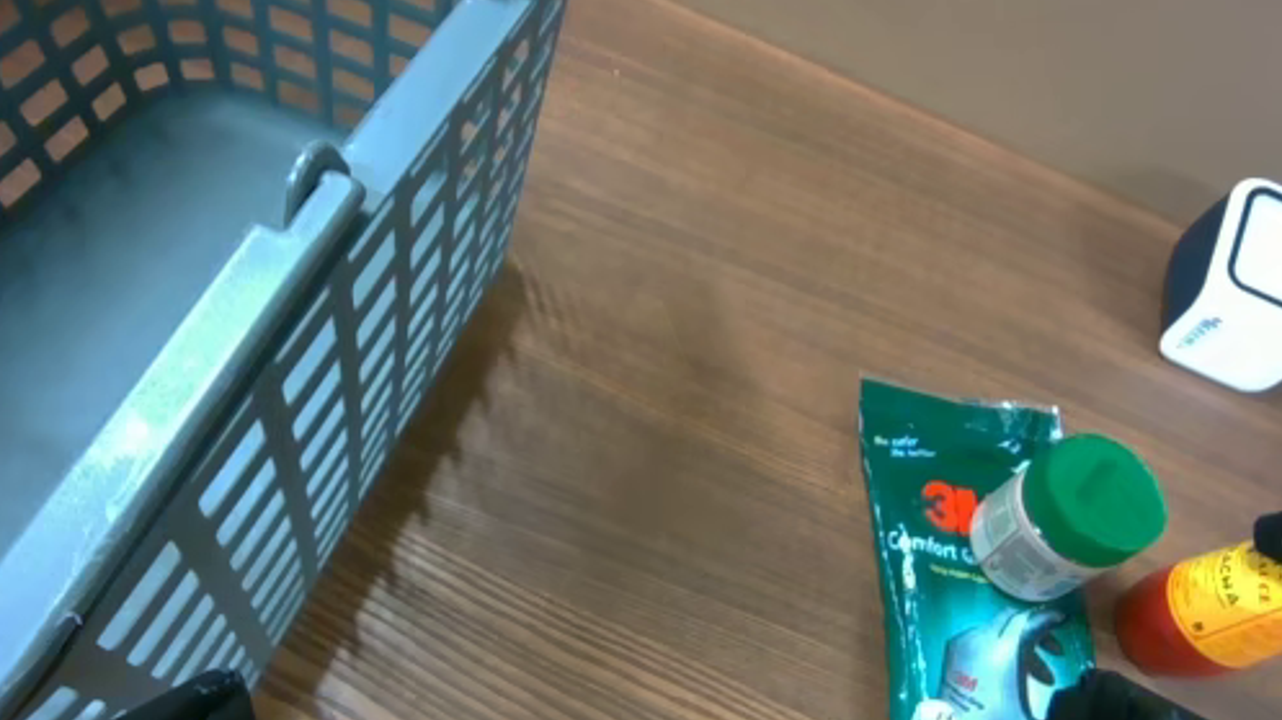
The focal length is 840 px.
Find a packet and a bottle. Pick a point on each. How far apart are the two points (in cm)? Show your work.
Packet: pixel (986, 651), depth ≈ 44.8 cm
Bottle: pixel (1221, 610), depth ≈ 42.4 cm
Gap in the image plane ≈ 11.5 cm
Depth gap = 44.8 − 42.4 = 2.4 cm
Distance = √(gap in the image plane² + depth gap²) = √(11.5² + 2.4²) = 11.7 cm
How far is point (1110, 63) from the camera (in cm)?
61.5
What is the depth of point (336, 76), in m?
0.496
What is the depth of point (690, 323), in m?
0.532
